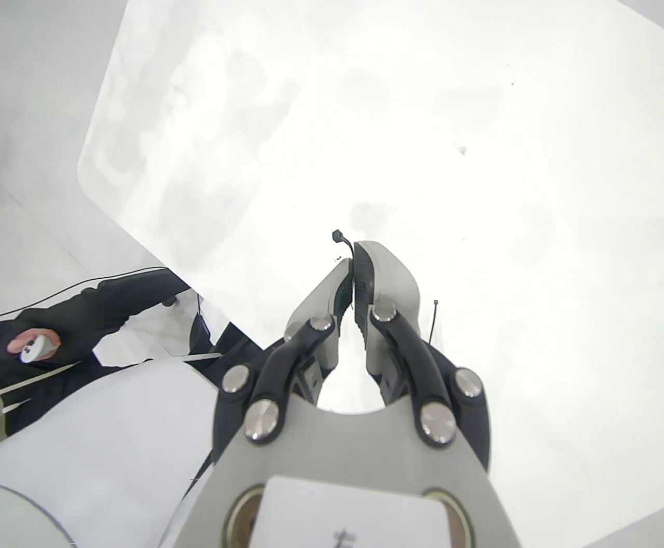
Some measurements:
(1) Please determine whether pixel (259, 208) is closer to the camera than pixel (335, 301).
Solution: no
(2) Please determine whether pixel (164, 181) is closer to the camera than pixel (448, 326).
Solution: no
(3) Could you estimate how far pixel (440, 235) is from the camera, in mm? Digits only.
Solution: 300
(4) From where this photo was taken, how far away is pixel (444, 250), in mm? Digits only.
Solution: 302
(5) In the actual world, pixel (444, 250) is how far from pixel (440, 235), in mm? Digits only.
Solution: 20
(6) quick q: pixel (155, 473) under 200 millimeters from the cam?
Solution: no
